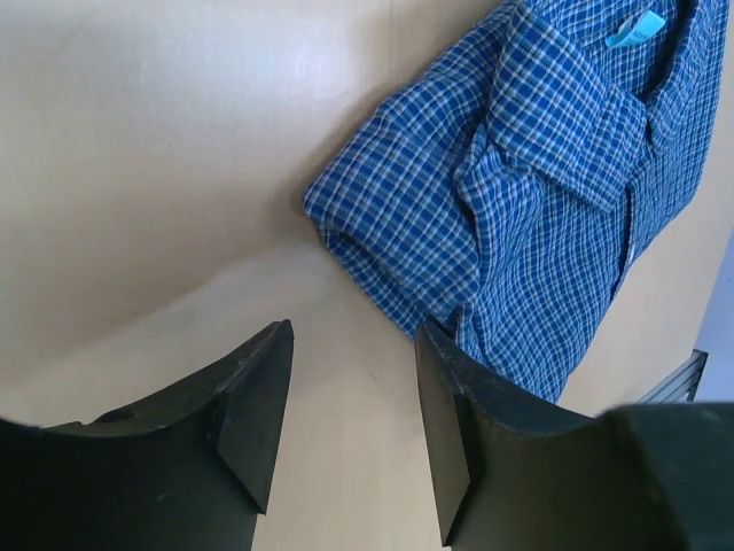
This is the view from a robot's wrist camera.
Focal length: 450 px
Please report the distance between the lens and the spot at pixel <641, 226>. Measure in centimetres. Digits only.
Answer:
26.3
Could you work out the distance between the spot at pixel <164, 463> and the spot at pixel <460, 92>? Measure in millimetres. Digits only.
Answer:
162
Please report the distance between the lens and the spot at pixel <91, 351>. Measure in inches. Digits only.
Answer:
5.9
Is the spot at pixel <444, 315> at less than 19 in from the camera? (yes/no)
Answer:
yes
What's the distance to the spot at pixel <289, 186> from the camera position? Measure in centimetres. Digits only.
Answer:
17.6
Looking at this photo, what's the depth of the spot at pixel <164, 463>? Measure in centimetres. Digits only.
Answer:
6.4
